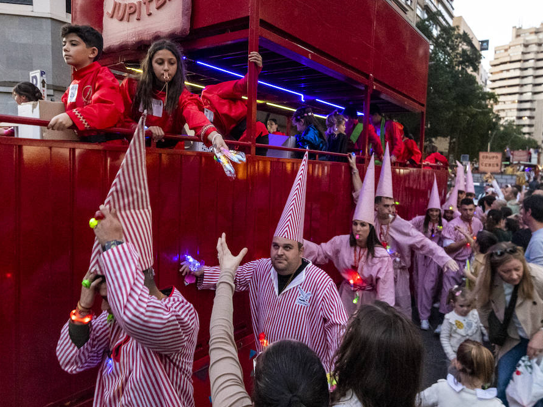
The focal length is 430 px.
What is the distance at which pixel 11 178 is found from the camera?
95.1 inches

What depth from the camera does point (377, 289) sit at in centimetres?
431

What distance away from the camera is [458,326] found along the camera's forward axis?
4315 millimetres

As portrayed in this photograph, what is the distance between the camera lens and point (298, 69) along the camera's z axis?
6.12 metres

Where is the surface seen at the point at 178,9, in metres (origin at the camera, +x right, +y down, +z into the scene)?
(-0.89, -1.91, 4.43)

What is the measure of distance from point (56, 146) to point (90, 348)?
3.69ft

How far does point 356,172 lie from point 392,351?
425 centimetres

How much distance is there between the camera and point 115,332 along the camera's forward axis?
2373mm

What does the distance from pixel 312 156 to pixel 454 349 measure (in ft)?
8.99

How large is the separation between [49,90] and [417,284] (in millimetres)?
10188

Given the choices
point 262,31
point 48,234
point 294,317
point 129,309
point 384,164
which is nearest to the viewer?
point 129,309

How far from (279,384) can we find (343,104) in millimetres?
7838

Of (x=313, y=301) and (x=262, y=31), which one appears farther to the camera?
(x=262, y=31)

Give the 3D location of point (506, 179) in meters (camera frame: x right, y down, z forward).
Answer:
(11.43, -1.16, 19.46)

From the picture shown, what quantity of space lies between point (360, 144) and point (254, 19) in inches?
124

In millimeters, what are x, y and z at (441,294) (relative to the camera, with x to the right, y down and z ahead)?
(2882, 1548, 6877)

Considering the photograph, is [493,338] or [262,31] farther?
[262,31]

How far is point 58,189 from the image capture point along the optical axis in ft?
8.59

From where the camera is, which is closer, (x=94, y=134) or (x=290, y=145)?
(x=94, y=134)

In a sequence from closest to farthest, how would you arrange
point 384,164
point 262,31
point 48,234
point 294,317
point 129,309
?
point 129,309
point 48,234
point 294,317
point 262,31
point 384,164

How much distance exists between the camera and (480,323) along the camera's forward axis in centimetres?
414

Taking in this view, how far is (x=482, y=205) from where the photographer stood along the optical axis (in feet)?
32.2

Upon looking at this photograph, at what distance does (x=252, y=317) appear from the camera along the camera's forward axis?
344 cm
